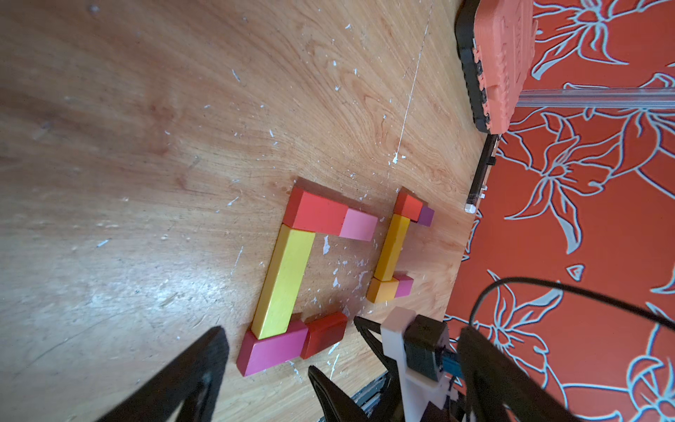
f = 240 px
### In the image from the wrist camera, what shift lines the gripper up on the magenta block at (268, 352)? Answer in centimeters.
Left: 6.2 cm, down: 10.9 cm.

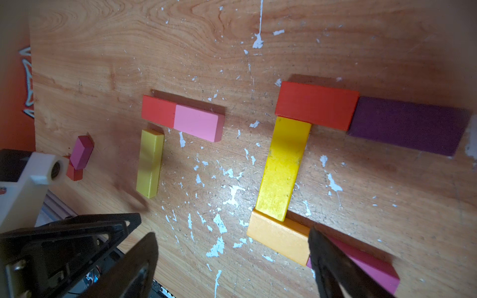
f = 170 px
### In the image from the wrist camera, what shift lines the gripper up on the red block at (312, 103)? Answer in centimeters.
Right: 6.4 cm, up: 5.5 cm.

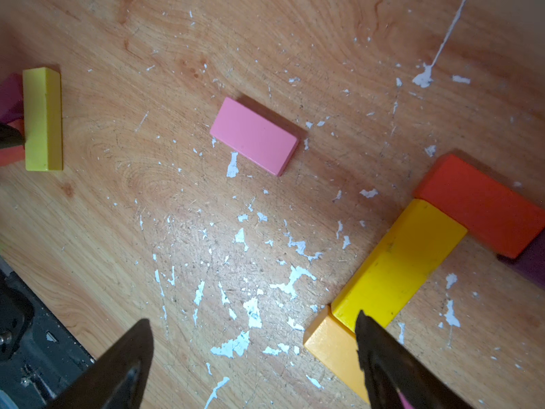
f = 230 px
### In the image from the wrist camera, what shift lines the gripper up on the orange block at (498, 216)? Answer in centimeters.
Right: 13.8 cm, up: 2.2 cm.

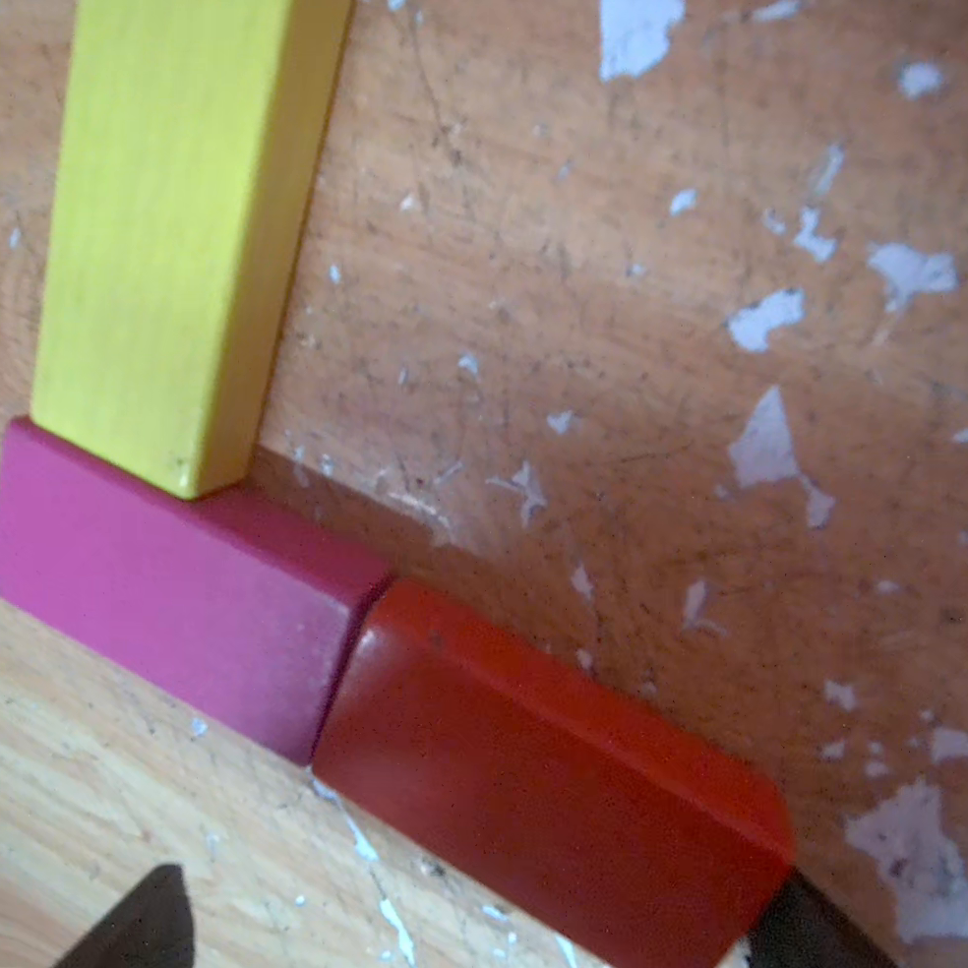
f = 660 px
### In the image from the wrist camera, what shift lines the gripper up on the red block at (630, 832)? Answer in centimeters.
Right: 2.0 cm, up: 1.7 cm.

